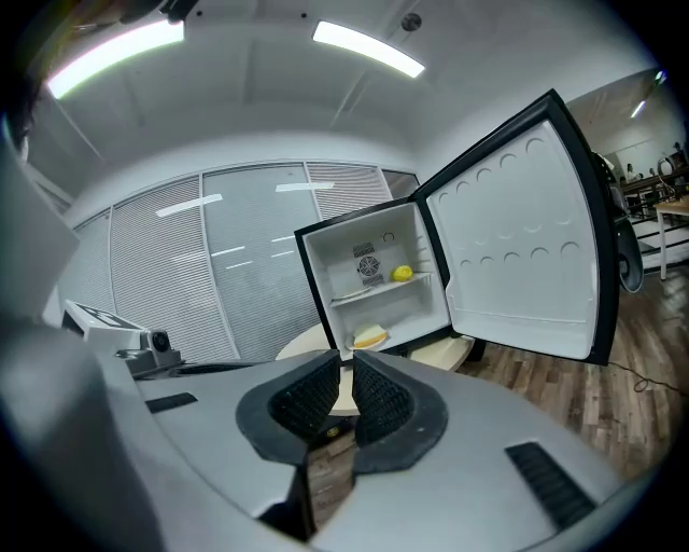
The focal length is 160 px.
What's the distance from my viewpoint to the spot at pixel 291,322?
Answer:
54.7 inches
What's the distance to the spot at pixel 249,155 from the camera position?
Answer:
54.2 inches
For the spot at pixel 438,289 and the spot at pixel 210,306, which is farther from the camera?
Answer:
The spot at pixel 210,306
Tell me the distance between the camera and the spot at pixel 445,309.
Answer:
18.9 inches
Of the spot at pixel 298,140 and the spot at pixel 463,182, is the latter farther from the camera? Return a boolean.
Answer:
False
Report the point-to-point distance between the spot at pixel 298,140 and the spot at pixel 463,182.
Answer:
83.7 inches
